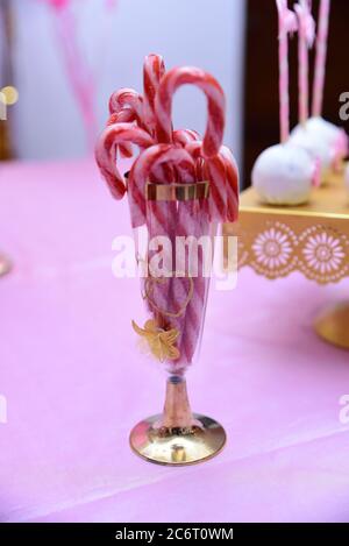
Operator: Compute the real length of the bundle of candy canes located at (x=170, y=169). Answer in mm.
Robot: 171 millimeters
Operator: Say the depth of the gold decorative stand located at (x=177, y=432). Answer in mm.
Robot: 612 millimeters
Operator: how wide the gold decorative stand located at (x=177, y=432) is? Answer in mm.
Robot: 58 millimeters
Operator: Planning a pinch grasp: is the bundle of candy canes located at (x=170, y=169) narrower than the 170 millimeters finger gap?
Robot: yes
